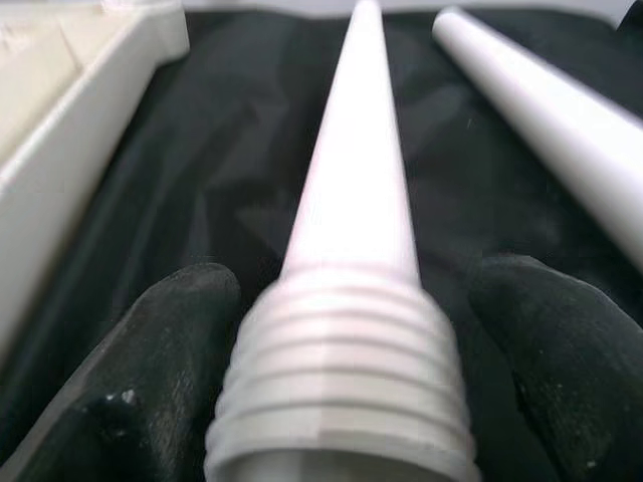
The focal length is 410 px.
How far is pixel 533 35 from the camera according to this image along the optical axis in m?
0.32

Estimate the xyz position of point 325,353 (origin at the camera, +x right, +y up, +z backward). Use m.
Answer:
(0.001, -0.019, -0.064)

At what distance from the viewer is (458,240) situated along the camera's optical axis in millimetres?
159

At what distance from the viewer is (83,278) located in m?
0.14

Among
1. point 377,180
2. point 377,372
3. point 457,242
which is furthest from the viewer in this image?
point 457,242

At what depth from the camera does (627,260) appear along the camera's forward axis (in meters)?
0.14

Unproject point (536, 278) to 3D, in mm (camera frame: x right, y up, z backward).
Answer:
(41, -8, -76)

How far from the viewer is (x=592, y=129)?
0.15m

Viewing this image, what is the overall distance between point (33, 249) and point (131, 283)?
1.30 inches

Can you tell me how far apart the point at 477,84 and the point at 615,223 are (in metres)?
0.14

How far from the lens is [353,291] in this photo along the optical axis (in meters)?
0.07

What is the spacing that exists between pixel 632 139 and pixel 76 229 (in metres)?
0.21

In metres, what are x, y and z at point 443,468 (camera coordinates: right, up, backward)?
(0.017, -0.033, -0.056)

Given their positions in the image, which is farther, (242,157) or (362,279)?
(242,157)

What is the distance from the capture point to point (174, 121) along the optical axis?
0.22 metres

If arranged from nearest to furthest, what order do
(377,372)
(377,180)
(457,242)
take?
(377,372) → (377,180) → (457,242)

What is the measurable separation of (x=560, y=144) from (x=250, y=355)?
0.513 feet

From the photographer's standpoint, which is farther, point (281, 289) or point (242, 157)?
point (242, 157)

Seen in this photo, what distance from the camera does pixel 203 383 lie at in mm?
71

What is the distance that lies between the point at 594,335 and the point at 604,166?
10.7 centimetres

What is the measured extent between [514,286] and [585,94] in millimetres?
135

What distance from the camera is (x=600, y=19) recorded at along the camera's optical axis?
1.062 feet

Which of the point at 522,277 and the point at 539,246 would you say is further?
the point at 539,246
